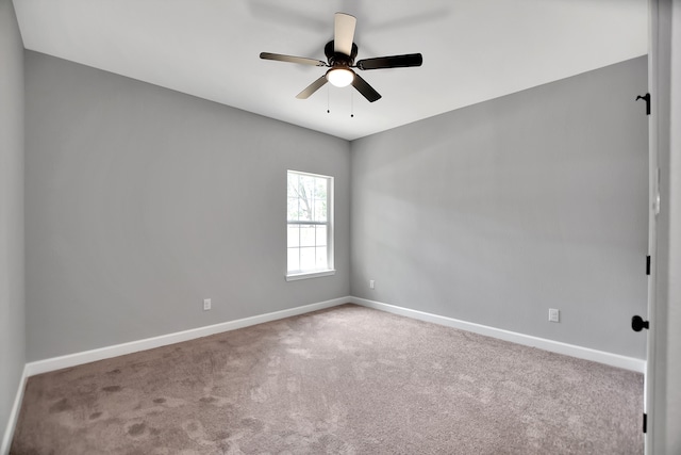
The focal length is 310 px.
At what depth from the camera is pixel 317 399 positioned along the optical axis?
216 cm

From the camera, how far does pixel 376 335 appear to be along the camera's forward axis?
3451 millimetres

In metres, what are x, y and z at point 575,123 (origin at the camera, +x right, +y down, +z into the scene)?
(2.15, -0.96, 2.86)

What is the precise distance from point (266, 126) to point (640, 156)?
374 centimetres

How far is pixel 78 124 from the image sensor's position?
269cm

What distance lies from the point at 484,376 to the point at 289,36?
303 centimetres

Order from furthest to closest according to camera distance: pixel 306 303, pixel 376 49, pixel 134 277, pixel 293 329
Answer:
1. pixel 306 303
2. pixel 293 329
3. pixel 134 277
4. pixel 376 49

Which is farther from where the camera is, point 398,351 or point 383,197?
point 383,197

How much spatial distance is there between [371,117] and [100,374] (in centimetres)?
374

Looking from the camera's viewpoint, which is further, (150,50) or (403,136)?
(403,136)

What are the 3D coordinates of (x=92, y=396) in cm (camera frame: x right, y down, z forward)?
(-172, 117, 216)

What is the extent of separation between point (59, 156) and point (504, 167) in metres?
4.15

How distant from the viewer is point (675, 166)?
860mm

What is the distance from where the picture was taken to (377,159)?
4582 mm

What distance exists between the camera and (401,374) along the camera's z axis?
2531 millimetres

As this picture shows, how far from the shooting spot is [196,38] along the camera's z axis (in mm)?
2332

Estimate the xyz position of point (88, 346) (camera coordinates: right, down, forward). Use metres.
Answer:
(-2.19, 1.04, 2.71)

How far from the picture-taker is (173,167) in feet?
10.6

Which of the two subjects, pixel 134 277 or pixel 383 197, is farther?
pixel 383 197

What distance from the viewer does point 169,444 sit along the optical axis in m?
1.69

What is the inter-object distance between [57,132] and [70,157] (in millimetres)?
209

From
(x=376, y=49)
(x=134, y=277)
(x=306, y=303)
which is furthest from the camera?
(x=306, y=303)

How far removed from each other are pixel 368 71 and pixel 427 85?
67 cm
